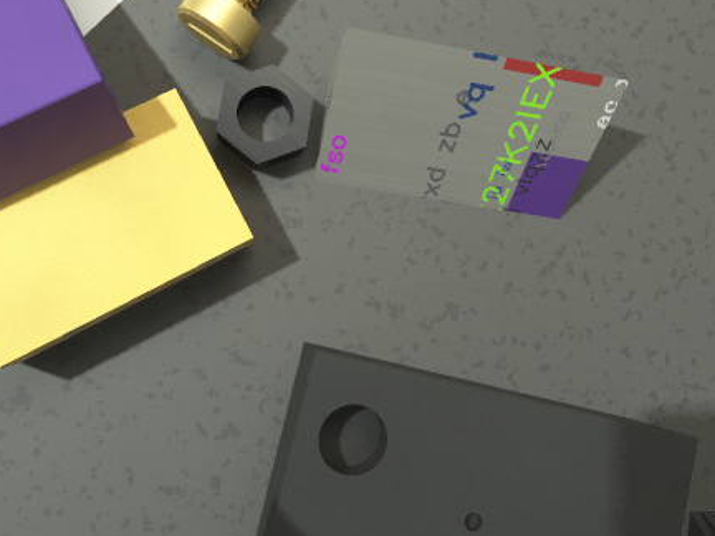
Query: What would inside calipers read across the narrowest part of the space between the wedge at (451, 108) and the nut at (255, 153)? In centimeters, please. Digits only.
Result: 0.4
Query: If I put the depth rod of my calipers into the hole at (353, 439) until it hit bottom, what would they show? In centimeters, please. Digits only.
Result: 1.1
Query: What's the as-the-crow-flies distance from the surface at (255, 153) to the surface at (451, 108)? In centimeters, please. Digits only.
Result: 5.7
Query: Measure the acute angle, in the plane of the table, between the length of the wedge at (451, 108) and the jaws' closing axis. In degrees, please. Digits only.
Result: 8
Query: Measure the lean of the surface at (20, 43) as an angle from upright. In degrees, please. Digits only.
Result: 68
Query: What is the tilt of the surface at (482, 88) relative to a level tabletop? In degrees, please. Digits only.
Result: 49
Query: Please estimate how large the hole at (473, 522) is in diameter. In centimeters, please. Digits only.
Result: 0.5
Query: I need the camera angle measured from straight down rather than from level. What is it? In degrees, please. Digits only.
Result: 8
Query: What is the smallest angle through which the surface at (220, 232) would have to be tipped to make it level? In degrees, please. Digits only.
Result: 0
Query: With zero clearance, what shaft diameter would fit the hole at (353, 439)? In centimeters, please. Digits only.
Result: 1.7
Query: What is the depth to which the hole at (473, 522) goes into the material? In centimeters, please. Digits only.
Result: 0.3
